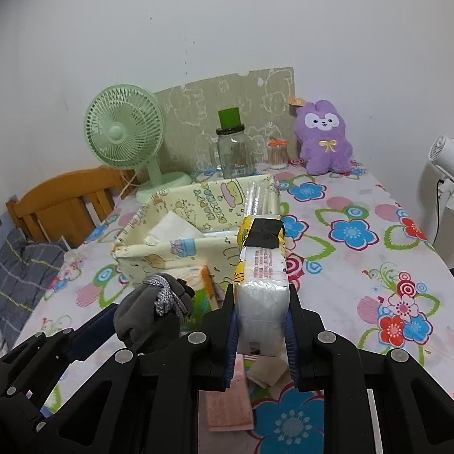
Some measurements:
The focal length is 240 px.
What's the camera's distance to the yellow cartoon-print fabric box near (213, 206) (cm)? About 37.3 centimeters.
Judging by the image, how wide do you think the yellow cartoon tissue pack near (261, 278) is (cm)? roughly 2.1 centimeters
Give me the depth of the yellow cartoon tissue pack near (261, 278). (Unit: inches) 3.7 inches or so.
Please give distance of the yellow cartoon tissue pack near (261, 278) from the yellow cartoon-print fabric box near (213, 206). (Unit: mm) I get 295 millimeters.
